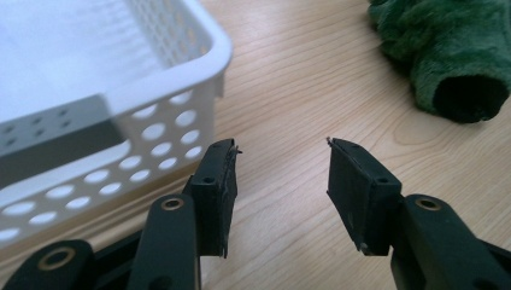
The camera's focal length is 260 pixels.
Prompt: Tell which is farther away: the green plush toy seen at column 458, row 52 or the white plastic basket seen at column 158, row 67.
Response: The white plastic basket

